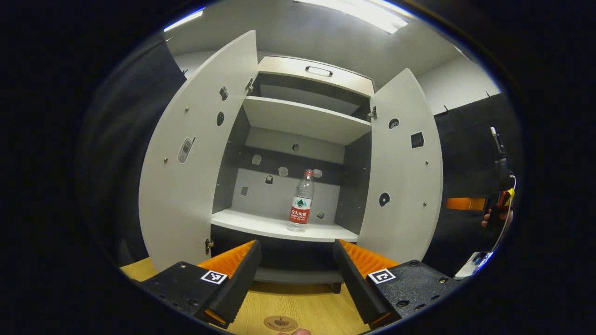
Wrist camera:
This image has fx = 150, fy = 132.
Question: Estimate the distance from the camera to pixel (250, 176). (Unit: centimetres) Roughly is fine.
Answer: The depth is 64 cm.

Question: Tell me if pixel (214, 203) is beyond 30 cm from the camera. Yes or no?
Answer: yes

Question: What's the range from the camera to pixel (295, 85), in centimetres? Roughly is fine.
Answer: About 52 cm.

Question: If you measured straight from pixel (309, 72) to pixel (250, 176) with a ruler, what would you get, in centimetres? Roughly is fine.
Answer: Roughly 56 cm in a straight line.

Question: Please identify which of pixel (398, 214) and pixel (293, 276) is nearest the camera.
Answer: Closer: pixel (398, 214)

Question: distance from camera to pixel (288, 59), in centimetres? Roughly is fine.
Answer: It's 46 cm away.

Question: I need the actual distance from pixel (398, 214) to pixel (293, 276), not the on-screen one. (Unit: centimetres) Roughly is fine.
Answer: Roughly 46 cm.

